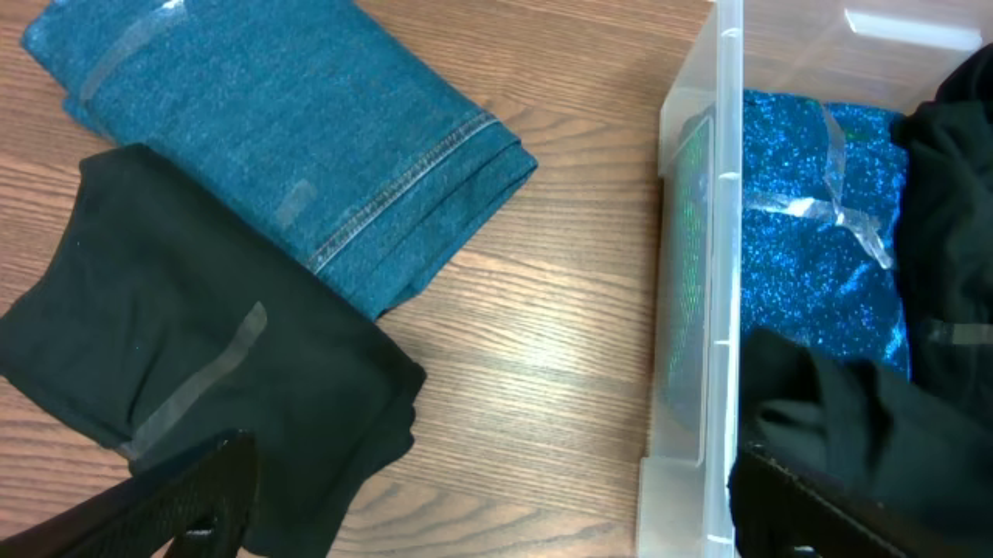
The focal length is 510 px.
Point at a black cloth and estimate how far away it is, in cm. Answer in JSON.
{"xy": [163, 273], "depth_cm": 28.7}
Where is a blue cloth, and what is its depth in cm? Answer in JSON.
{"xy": [270, 92], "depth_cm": 31.8}
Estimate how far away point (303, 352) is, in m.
0.28
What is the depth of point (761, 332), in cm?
29.9
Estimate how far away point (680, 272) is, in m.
0.32
